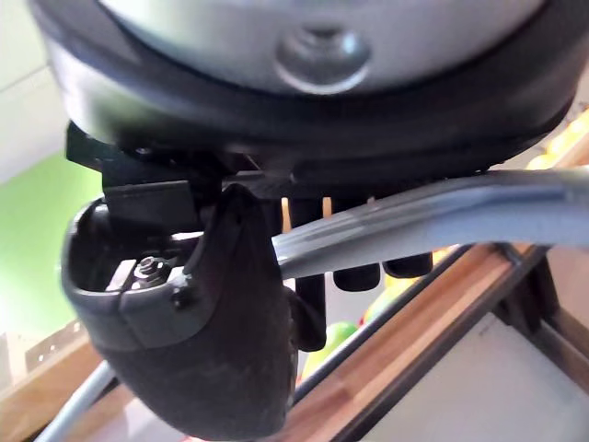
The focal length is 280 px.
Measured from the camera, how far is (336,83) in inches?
1.91

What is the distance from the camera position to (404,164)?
2.51 inches

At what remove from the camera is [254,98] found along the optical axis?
50 mm

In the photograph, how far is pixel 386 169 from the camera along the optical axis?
0.07 meters

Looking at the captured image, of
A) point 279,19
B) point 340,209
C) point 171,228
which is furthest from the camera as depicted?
point 340,209

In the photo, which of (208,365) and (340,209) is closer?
(208,365)

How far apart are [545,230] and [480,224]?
0.042 feet

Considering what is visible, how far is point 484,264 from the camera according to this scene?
340 millimetres

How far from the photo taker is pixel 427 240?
0.246 ft

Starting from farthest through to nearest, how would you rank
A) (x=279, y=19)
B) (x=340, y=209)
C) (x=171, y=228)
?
1. (x=340, y=209)
2. (x=171, y=228)
3. (x=279, y=19)

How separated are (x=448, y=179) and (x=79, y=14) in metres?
0.08

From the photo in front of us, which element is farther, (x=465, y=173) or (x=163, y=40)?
(x=465, y=173)

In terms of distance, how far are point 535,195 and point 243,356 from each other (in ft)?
0.25

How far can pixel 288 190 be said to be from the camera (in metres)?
0.08

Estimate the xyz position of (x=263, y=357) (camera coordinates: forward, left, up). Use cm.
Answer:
(6.8, 0.9, -3.2)

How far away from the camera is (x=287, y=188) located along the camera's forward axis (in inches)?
3.11

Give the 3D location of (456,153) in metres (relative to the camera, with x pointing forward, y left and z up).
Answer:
(0.062, -0.035, 0.016)

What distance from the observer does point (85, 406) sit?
177 mm

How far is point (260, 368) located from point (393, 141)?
0.196 feet

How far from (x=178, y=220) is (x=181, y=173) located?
0.01 metres

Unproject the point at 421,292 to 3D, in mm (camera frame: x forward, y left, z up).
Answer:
(335, -146, -81)

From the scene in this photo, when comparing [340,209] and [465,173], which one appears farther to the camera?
[340,209]

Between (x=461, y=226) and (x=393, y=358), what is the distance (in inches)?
12.03
